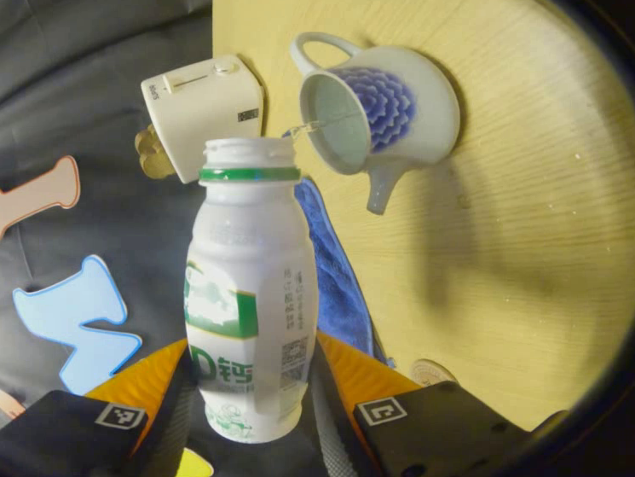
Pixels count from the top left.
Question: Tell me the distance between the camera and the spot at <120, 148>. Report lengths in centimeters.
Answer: 39.8

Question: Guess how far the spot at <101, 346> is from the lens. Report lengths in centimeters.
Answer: 39.1

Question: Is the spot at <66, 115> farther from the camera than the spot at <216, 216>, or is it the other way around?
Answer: spot at <66, 115>

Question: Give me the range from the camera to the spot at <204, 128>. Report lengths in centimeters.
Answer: 35.2

